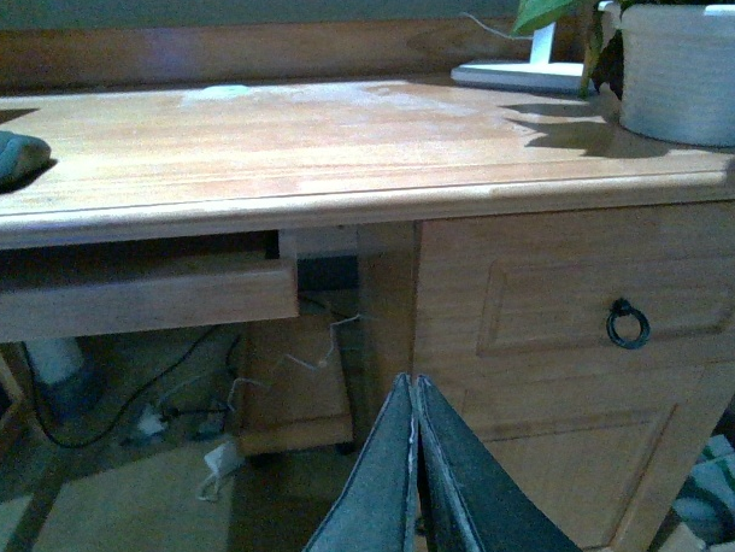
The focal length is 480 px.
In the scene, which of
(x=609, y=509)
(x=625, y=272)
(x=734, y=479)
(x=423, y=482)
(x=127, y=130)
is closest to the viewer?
(x=423, y=482)

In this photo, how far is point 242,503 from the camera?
3.262 feet

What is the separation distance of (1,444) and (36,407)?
0.099 metres

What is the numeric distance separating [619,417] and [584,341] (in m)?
0.148

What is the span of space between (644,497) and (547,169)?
0.533 metres

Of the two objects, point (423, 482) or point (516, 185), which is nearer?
point (423, 482)

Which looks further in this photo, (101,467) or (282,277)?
(101,467)

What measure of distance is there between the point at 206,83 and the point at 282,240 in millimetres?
543

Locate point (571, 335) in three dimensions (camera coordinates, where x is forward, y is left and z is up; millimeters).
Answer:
(465, -199, -58)

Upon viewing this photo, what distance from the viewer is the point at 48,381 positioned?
115.9 cm

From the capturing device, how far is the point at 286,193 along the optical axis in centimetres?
36.3

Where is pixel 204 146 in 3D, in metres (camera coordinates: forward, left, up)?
(0.479, 0.163, 0.129)

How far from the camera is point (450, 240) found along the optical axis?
0.392 m

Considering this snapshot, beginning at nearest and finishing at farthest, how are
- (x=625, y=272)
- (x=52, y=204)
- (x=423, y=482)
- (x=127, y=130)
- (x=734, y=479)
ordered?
1. (x=423, y=482)
2. (x=52, y=204)
3. (x=625, y=272)
4. (x=127, y=130)
5. (x=734, y=479)

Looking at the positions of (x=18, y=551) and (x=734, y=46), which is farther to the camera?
(x=18, y=551)

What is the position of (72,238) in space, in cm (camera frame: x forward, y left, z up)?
(33.9, 20.9, 2.7)

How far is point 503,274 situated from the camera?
1.361 feet

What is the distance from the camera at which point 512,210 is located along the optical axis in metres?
0.376

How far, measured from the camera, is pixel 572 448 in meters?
0.574

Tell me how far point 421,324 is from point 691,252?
250 mm

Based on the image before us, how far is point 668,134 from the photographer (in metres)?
0.446

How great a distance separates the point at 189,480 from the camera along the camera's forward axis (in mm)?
1048

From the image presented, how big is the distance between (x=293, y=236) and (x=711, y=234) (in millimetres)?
362
